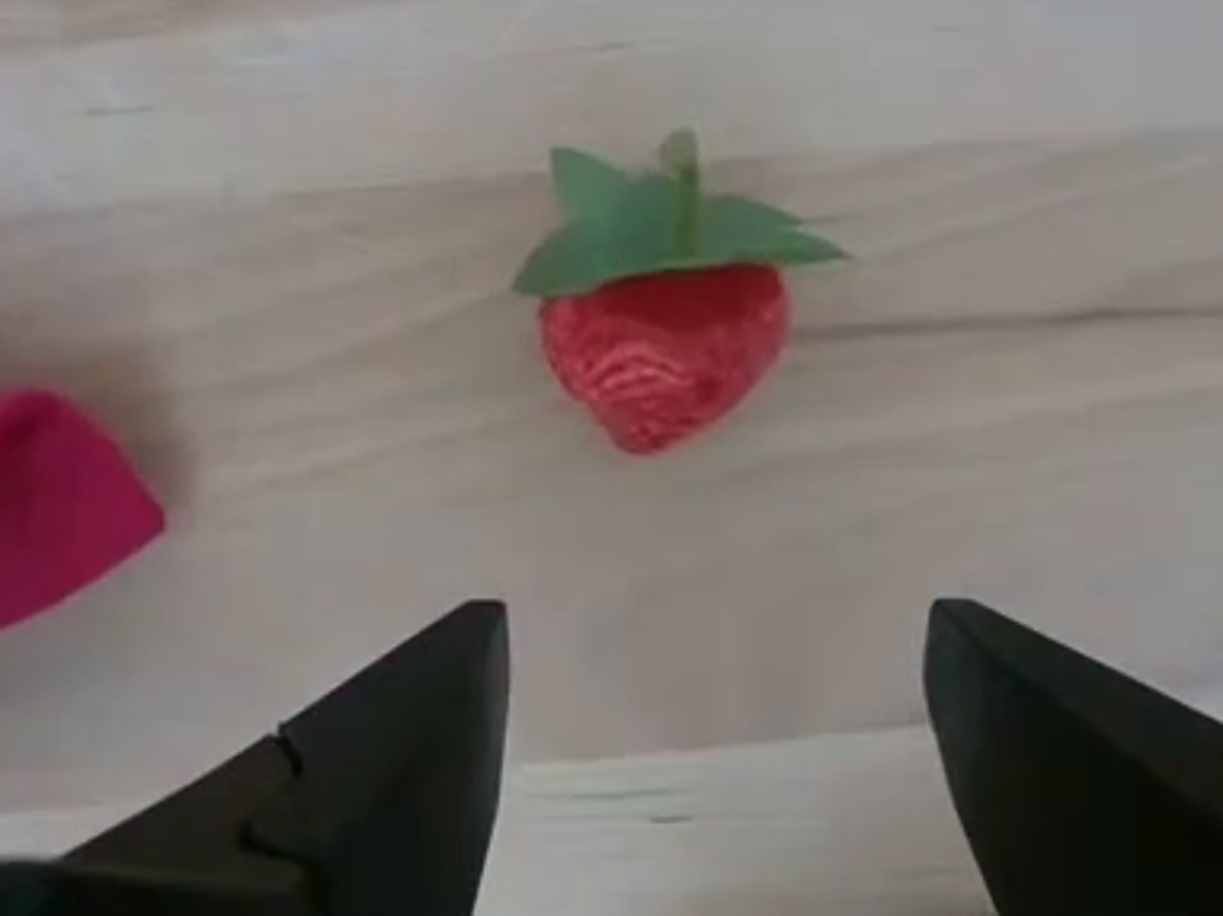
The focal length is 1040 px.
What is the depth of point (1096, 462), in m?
0.164
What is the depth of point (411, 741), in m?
0.073
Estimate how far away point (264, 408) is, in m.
0.151
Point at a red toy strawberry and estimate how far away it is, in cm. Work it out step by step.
Location: (648, 273)
Opposite edges: (568, 222), (763, 374)
Span in pixels = sqrt((763 - 568)^2 + (374 - 222)^2) = 247 px
Actual span: about 3.1 cm
Depth = focal length * actual span / span in pixels = 1040 * 3.1 / 247 = 13.1 cm
